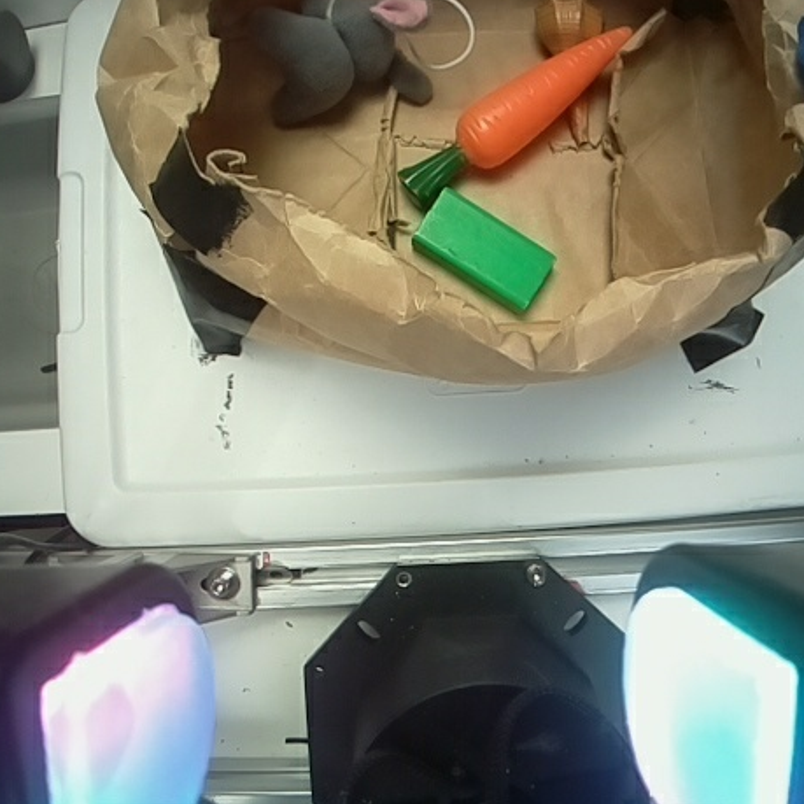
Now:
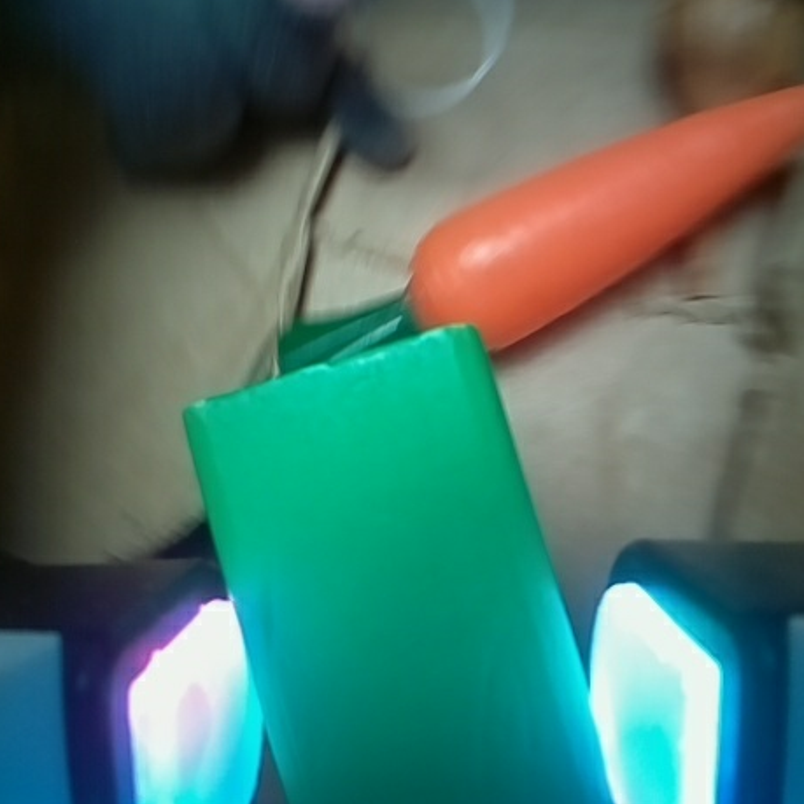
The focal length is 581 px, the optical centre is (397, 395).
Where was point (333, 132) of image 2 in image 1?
[393, 89]
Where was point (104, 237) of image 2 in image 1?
[277, 159]
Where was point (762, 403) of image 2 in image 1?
[618, 180]
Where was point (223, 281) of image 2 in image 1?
[349, 170]
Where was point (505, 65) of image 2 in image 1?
[468, 47]
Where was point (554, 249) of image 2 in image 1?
[515, 119]
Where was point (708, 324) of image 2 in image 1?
[587, 151]
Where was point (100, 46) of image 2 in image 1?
[302, 52]
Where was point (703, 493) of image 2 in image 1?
[600, 225]
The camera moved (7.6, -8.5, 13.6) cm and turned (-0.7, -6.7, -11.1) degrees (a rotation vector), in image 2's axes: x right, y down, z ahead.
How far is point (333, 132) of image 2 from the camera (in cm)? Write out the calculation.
Match in image 1: (393, 89)
Lens distortion: small
With the camera's turn undone = (393, 89) rotated by (0.7, 6.7, 11.1) degrees = (522, 88)
Disparity in x = 522 - 333 = 189 px
Pixels from centre = 522 - 397 = 125 px
Depth = (focal length * move right - pixels from centre * move ahead) / disparity = (581 * 7.6 - 125 * 13.6) / 189 = (4415.6 - 1700) / 189 = 2715.6 / 189 = 14.4 cm
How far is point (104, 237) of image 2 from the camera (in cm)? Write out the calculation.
Match in image 1: (277, 159)
Lens distortion: too large to triangulate
Estimated depth: about 15.2 cm
